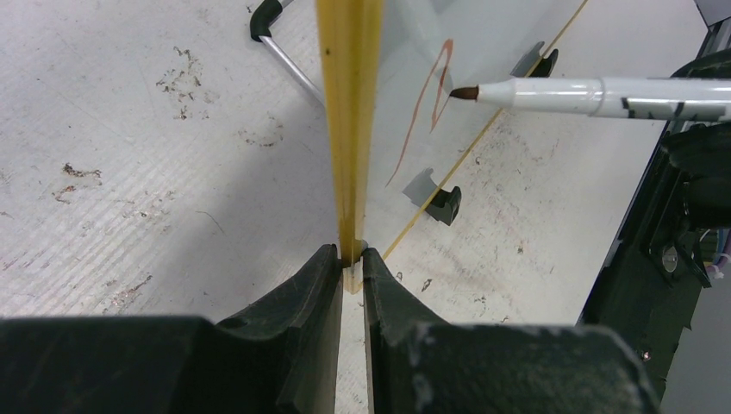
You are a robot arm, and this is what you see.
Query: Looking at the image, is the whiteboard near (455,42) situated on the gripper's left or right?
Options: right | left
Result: right
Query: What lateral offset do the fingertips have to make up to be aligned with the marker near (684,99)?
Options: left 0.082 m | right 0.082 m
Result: right 0.082 m
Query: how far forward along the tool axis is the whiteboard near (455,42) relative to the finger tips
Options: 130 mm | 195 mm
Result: 195 mm
